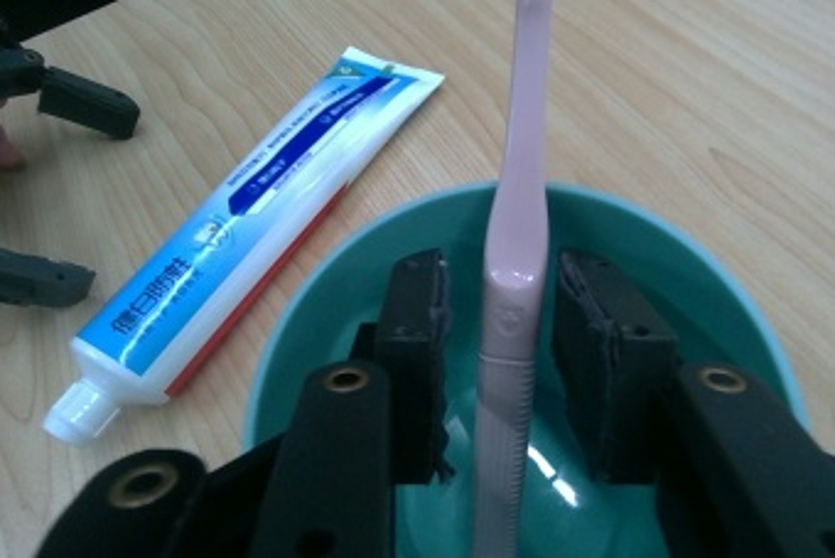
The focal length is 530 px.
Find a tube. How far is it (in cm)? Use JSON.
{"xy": [146, 342], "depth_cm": 17.5}
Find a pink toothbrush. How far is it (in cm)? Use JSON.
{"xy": [516, 227], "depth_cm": 8.5}
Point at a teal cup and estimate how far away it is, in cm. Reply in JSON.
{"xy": [590, 517], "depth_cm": 15.8}
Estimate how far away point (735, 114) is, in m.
0.24
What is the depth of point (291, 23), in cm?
31.1
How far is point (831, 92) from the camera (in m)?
0.24
